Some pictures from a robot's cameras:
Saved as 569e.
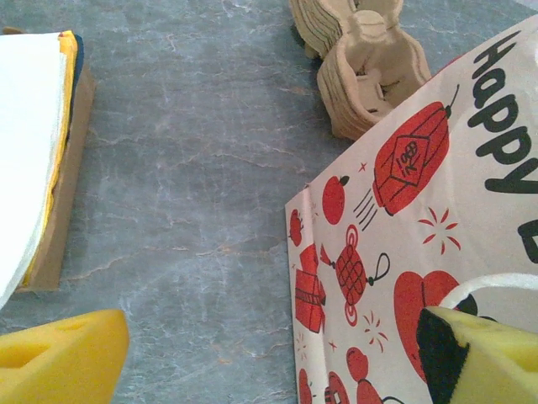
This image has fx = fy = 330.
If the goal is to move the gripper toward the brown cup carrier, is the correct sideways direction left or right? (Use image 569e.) right
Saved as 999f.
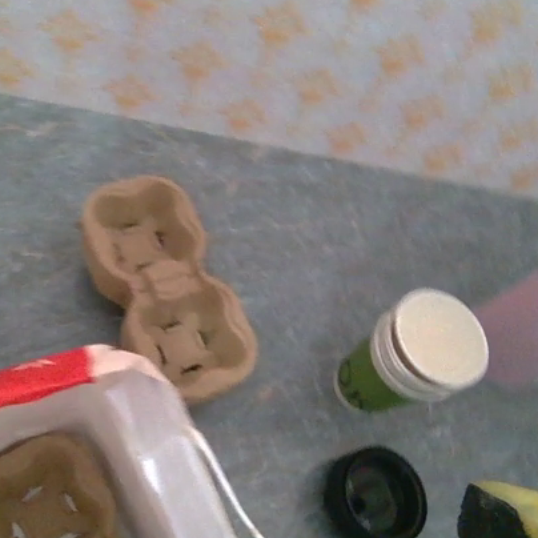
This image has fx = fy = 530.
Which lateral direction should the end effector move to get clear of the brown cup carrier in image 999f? right
